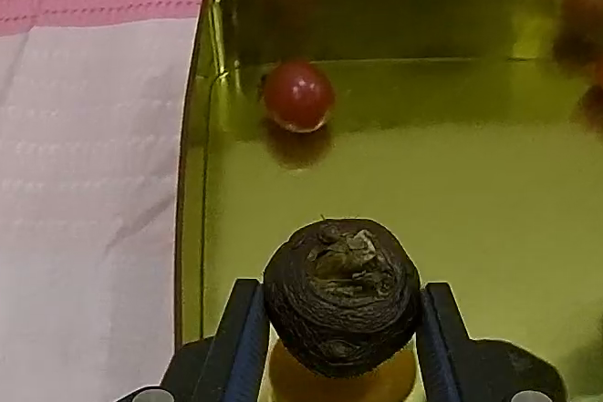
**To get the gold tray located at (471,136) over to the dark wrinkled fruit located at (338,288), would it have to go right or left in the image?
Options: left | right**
left

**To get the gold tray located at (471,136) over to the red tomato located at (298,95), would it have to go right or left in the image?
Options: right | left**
left

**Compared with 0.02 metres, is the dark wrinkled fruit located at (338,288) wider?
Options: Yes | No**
Yes

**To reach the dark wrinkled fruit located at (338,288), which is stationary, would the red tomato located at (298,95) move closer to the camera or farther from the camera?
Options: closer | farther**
closer

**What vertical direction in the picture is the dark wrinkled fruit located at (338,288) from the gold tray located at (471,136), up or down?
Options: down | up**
down

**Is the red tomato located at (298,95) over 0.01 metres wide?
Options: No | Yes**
Yes

